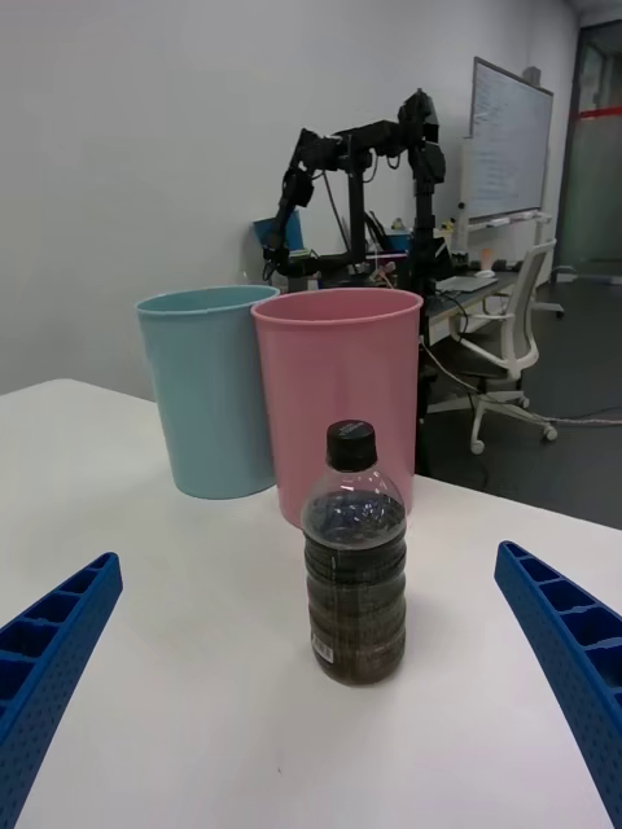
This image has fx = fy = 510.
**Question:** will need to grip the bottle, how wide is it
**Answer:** Approx. 6.5 cm

